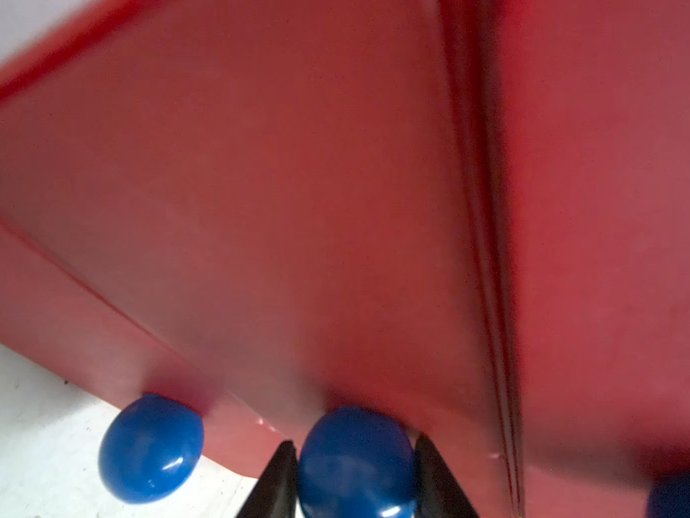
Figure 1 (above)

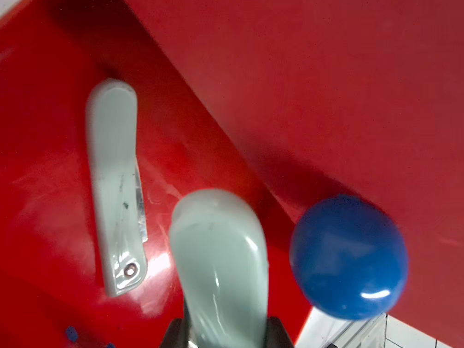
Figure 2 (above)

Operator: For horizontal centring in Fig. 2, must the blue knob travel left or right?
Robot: Left
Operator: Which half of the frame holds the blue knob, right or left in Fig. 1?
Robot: Left
